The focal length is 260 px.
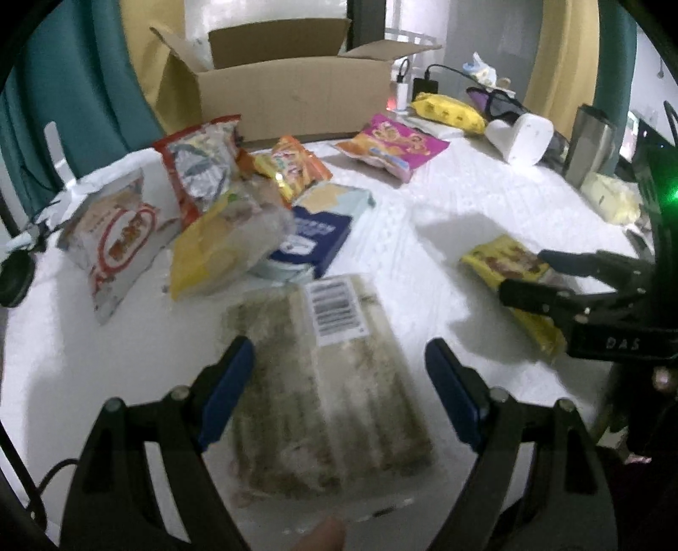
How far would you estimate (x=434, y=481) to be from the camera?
0.095m

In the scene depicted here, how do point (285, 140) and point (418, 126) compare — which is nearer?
point (285, 140)

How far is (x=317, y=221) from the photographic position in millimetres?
193

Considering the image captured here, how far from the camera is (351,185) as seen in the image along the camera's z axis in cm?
26.1

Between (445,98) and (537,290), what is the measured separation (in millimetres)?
421

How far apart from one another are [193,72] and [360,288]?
32.9 cm

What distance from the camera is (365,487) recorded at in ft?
0.312

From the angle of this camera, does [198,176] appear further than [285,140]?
No

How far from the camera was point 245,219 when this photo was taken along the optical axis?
14.5 centimetres

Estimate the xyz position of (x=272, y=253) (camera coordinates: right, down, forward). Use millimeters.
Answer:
(-44, -14, 174)

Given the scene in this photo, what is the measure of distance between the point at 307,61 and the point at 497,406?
0.368m

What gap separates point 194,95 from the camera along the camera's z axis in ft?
1.167

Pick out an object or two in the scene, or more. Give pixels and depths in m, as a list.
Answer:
- red-and-white bag (123, 237): 0.145 m

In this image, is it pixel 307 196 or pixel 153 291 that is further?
pixel 307 196

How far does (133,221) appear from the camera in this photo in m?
0.151

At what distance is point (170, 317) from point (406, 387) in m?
0.154

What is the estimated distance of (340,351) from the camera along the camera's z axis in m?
0.119

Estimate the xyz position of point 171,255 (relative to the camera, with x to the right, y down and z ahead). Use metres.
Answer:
(-0.141, -0.016, 0.190)
